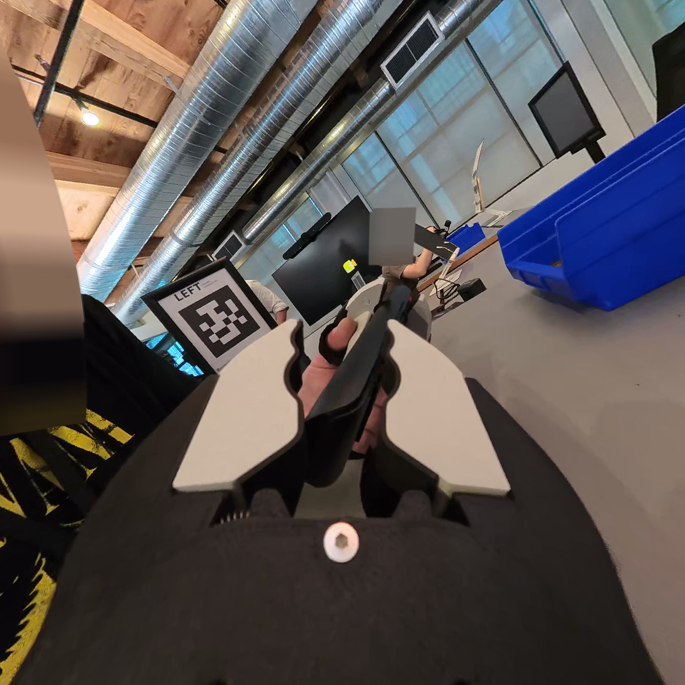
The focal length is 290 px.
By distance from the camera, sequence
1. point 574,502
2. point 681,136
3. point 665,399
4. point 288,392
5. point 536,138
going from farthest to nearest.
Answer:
point 536,138 → point 681,136 → point 665,399 → point 288,392 → point 574,502

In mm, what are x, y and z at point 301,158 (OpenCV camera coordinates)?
(-624, -2792, 4354)

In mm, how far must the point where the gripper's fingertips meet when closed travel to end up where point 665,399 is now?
190

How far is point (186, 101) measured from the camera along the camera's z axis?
7.579ft

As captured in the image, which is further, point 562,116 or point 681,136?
point 562,116

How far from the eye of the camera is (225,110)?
246.6 cm

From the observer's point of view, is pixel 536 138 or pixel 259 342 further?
pixel 536 138

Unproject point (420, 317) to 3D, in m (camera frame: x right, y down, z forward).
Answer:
(0.058, -0.019, 0.211)

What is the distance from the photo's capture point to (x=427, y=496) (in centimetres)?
6.4

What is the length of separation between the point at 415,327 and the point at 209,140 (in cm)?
329.5

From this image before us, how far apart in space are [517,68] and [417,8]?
1530 mm

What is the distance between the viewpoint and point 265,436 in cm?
7.2

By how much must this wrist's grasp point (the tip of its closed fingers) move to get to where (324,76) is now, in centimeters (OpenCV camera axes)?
(-17.4, -250.8, 257.5)

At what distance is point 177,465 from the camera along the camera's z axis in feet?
0.214

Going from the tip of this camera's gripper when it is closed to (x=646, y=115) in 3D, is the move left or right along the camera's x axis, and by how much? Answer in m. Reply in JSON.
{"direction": "right", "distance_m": 3.545}

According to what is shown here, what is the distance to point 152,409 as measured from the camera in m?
0.371

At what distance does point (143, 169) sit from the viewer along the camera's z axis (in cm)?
261.8

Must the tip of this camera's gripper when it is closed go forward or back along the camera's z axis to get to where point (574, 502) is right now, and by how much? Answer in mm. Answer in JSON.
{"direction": "back", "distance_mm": 84}

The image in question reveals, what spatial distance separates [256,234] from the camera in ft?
15.985

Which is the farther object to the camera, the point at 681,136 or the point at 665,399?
the point at 681,136

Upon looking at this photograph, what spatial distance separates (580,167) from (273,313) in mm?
4503

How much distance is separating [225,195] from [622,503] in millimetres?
4008

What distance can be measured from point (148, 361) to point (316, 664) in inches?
18.00

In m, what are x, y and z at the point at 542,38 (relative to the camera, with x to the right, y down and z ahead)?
(2.570, -3.897, 3.687)

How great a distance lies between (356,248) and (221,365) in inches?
130.14

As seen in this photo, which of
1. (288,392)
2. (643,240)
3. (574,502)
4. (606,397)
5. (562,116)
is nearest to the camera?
(574,502)

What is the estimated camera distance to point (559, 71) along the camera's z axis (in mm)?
1228
